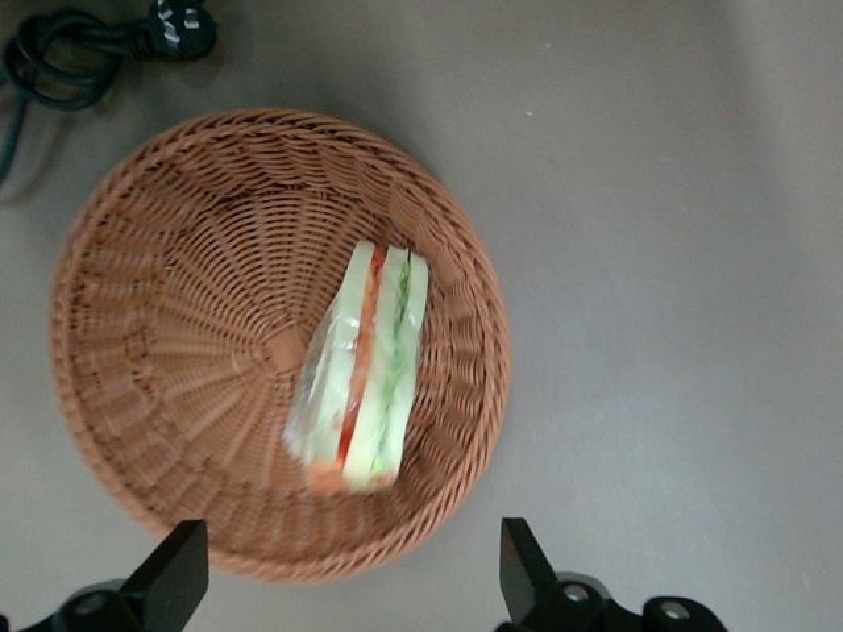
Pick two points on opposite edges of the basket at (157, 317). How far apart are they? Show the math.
Actual size ≈ 27.8 cm
Edges: (71, 233), (491, 453)
Size in pixels = √((491 − 71)² + (453 − 233)²) = 474 px
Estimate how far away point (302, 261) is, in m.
0.328
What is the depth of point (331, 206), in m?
0.325
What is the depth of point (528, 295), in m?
0.337
